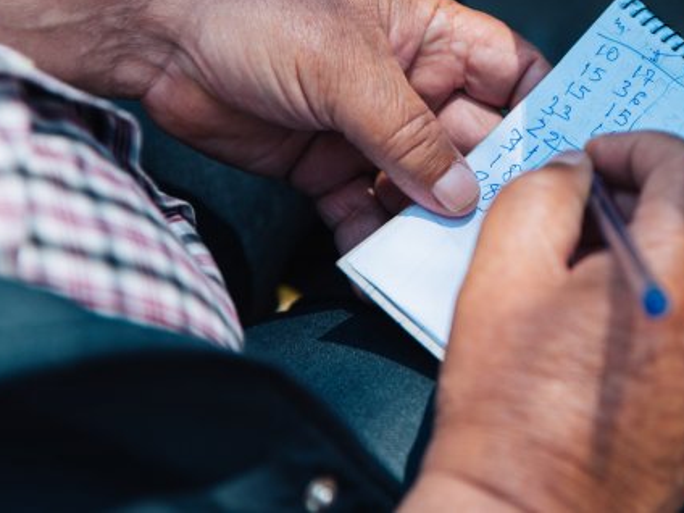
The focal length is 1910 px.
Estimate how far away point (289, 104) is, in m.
0.64
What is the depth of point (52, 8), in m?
0.65
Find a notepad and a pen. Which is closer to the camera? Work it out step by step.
Notepad: at (563, 121), depth ~ 63.4 cm
Pen: at (626, 249), depth ~ 54.9 cm
Depths: 54.9 < 63.4
Closer: pen
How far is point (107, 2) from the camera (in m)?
0.65
